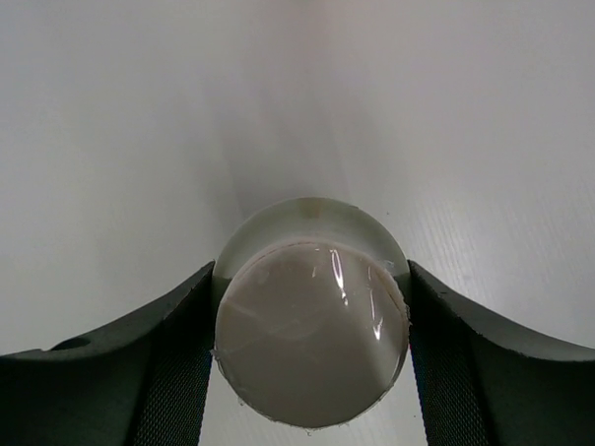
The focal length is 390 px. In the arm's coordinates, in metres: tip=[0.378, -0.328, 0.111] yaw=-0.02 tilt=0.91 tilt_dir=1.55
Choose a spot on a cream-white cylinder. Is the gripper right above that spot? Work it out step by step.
Cream-white cylinder: pixel (309, 345)
Where the gripper would land: (313, 271)
Error right in the image ≈ -0.001 m
Error up in the image ≈ -0.014 m
Image right, in the arm's axes = (cos(yaw), sin(yaw)) = (cos(-0.02), sin(-0.02)) = (1.000, -0.020)
Image up, in the arm's axes = (-sin(yaw), cos(yaw)) = (0.020, 1.000)
Move = error right × image right + error up × image up = -0.001 × (1.000, -0.020) + (-0.014) × (0.020, 1.000) = (-0.001, -0.014) m
New position = tip + move = (0.378, -0.328) + (-0.001, -0.014) = (0.377, -0.342) m
Distance to move = √((-0.001)² + (-0.014)²) = 0.014 m
Lined up (within 0.02 m)? 0.014 < 0.02, so yes
